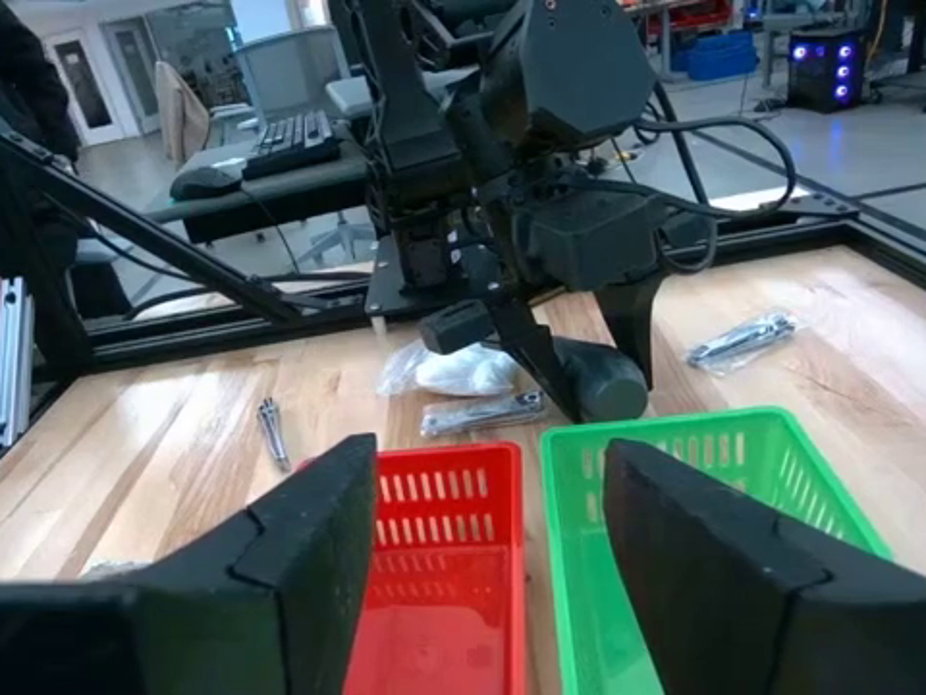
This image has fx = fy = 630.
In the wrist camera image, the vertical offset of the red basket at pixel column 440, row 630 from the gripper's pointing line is 16.4 centimetres down.
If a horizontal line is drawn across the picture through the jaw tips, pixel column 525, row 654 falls below it.
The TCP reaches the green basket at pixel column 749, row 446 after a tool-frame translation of 13.8 centimetres to the right, 8.9 centimetres down and 16.1 centimetres forward.
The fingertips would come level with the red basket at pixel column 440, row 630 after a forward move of 12.6 centimetres.
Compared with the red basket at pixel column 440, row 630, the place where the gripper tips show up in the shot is higher.
